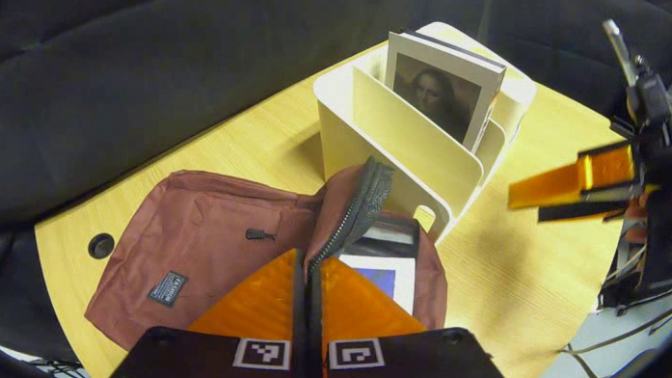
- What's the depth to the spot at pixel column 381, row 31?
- around 67.1 centimeters
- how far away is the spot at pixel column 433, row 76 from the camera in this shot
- around 35.9 centimeters
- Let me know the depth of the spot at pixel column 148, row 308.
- around 27.4 centimeters
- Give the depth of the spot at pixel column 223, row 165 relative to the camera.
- around 51.2 centimeters
